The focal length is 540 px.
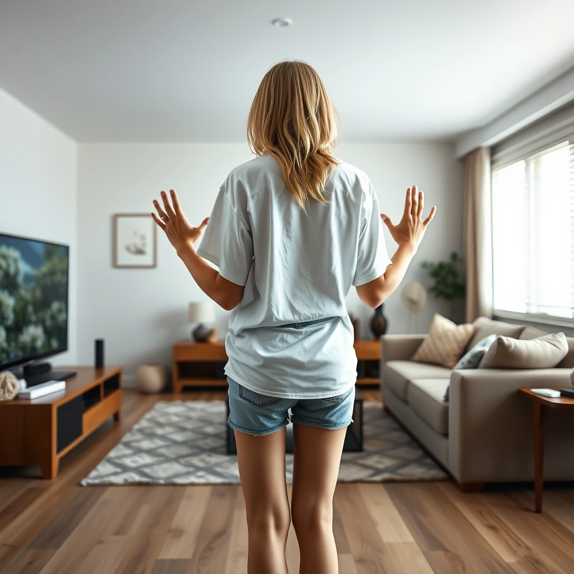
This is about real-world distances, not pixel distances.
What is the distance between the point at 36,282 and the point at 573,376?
3.52m

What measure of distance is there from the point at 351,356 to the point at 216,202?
44cm

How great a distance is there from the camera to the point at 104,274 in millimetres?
5906

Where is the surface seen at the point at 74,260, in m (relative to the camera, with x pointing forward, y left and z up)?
(5.86, 2.30, 0.28)

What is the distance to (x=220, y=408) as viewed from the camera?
15.5 ft

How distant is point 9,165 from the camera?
420cm

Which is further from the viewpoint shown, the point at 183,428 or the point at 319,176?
the point at 183,428

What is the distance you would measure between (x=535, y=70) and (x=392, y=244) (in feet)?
8.61

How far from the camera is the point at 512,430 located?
2.74 meters

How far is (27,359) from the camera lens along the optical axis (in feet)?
12.5

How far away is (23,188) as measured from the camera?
14.6ft

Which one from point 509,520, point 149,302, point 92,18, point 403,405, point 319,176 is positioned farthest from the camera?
point 149,302

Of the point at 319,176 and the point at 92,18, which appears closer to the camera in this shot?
the point at 319,176

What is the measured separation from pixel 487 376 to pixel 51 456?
2375mm

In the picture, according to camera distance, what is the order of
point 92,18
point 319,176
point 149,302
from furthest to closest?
point 149,302, point 92,18, point 319,176

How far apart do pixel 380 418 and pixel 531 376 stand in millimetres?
1766

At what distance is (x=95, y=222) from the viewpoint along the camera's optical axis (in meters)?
5.88

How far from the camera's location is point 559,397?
8.24 ft

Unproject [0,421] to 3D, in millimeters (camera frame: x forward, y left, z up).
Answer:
(2994, 1584, -743)

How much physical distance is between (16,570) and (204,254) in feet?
5.32

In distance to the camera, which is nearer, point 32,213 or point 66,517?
point 66,517

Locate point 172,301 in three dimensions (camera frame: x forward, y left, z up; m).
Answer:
(5.91, 1.25, -0.16)

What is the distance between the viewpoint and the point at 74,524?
2398mm
